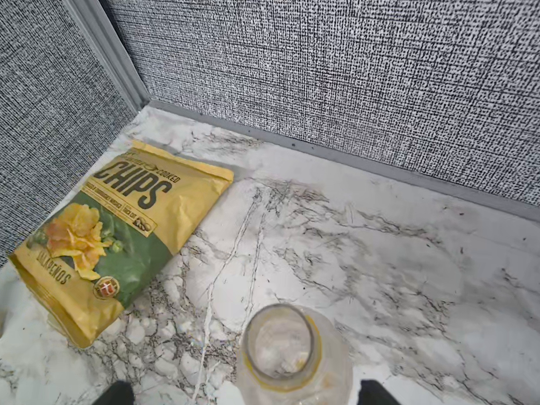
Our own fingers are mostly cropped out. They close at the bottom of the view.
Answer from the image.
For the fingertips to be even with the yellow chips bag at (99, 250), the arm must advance 24 cm.
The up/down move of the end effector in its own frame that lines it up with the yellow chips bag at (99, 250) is 8 cm down.
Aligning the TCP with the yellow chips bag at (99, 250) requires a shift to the left.
